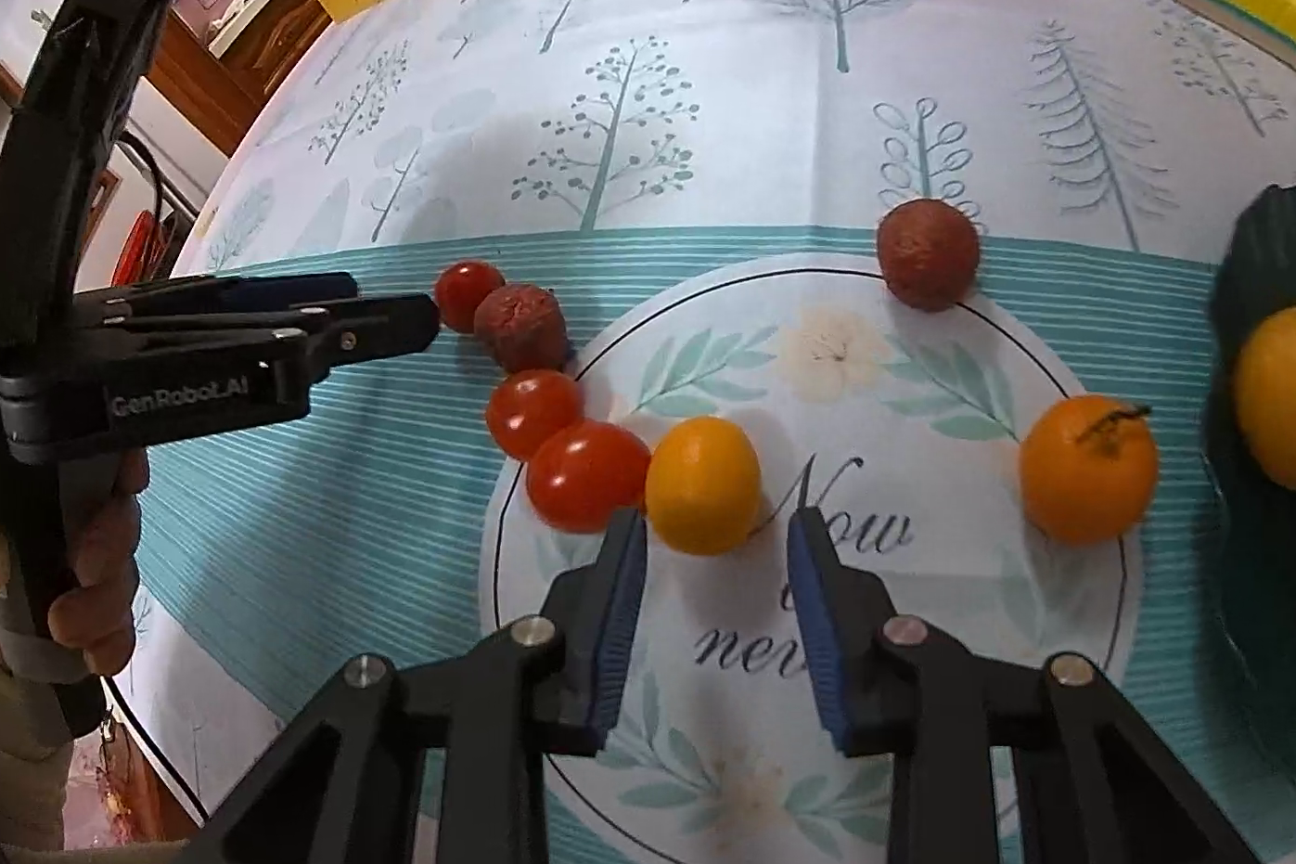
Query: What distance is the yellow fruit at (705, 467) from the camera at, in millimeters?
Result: 135 mm
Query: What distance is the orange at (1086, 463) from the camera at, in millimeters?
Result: 111 mm
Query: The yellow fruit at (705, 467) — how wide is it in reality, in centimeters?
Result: 2.8 cm
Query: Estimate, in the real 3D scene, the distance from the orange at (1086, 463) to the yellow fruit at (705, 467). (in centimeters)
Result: 9.2 cm
